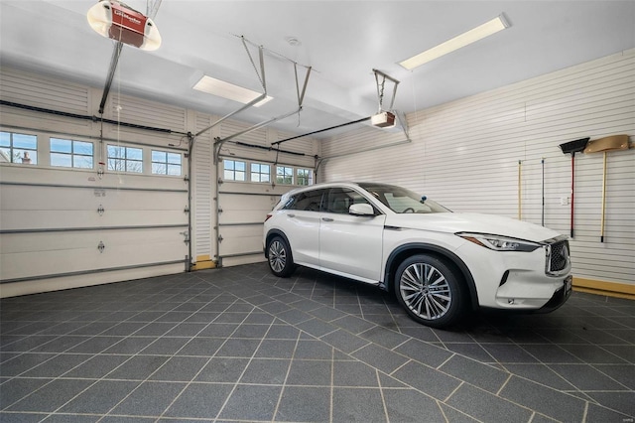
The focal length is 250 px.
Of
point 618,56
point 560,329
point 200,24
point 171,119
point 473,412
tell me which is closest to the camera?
point 473,412

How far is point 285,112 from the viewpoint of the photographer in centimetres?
605

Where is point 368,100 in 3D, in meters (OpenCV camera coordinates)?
(1.12, -2.43, 5.41)

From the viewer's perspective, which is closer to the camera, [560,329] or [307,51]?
[560,329]

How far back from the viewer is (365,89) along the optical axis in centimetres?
490

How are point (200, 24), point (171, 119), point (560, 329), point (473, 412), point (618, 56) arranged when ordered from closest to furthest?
point (473, 412), point (560, 329), point (200, 24), point (618, 56), point (171, 119)

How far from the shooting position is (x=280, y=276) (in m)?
4.75

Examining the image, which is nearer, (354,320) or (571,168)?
(354,320)

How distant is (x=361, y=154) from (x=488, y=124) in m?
3.09

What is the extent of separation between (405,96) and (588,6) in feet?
8.72

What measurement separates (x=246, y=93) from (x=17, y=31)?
9.65 ft

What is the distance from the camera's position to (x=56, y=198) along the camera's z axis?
4.15 meters

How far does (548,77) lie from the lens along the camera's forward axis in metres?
4.25

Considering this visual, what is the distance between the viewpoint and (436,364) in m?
1.99

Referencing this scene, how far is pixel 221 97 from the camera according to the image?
499 centimetres

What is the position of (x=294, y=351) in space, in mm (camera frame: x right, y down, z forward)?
(-209, 1249, 2203)

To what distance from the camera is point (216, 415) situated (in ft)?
4.91

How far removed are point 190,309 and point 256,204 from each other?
3669 millimetres

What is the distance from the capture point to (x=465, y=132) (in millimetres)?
5156

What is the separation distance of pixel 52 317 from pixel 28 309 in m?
0.68

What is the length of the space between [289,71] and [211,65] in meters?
1.23

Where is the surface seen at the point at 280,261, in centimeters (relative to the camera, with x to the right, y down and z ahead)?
(-70, 95, 464)

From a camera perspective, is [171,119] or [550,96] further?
[171,119]
